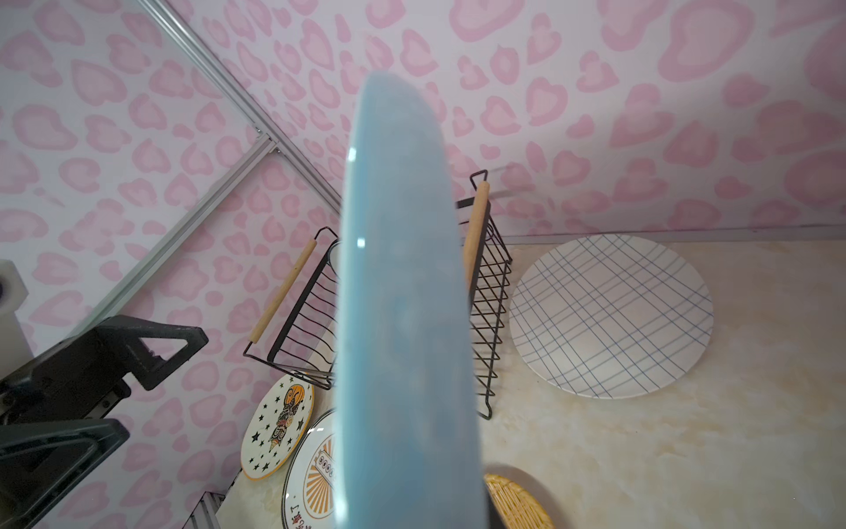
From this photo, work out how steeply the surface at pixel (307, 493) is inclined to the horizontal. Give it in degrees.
about 7 degrees
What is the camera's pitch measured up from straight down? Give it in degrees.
about 54 degrees
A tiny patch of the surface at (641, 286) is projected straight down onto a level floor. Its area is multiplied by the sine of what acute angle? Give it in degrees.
about 88 degrees
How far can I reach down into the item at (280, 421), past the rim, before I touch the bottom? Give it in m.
about 0.012 metres
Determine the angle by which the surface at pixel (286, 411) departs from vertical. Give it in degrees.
about 86 degrees
